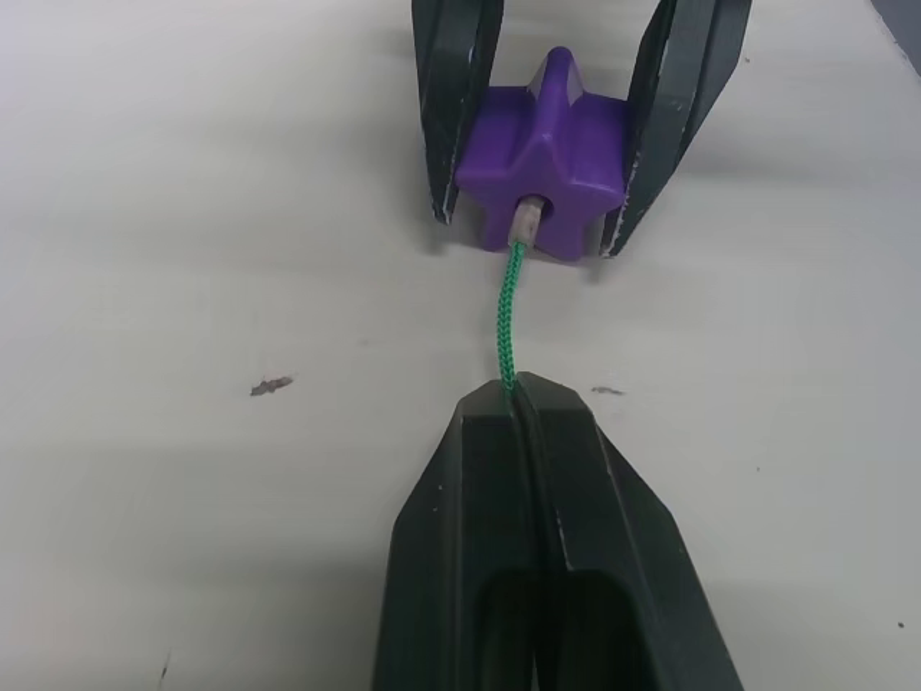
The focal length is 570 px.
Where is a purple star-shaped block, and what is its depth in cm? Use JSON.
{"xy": [543, 133], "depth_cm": 10.6}
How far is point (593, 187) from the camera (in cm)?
11.1
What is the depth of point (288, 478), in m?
0.103
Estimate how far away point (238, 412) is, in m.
0.110
